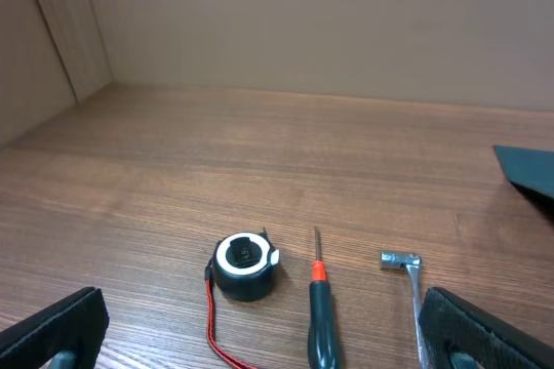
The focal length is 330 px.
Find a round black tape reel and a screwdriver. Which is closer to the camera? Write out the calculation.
Round black tape reel: pixel (246, 255), depth ~ 27.2 cm
Screwdriver: pixel (323, 350), depth ~ 22.2 cm
Comparison: 22.2 < 27.2
Answer: screwdriver
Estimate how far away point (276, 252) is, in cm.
27.4
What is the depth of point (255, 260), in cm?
26.6
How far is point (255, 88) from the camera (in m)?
0.638
